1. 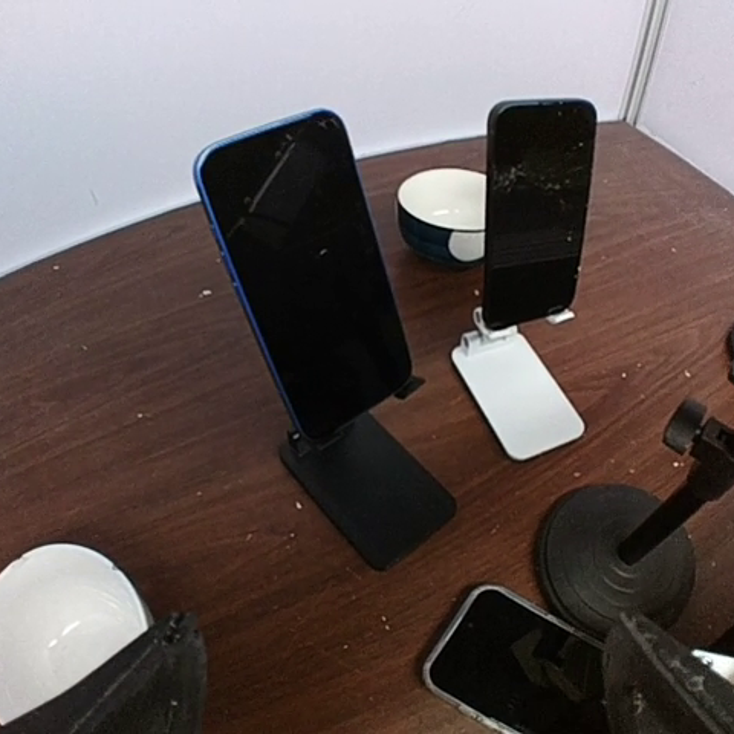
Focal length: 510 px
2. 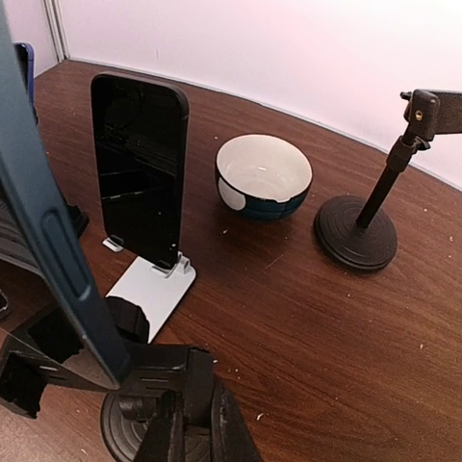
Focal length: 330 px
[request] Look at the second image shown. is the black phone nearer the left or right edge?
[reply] left
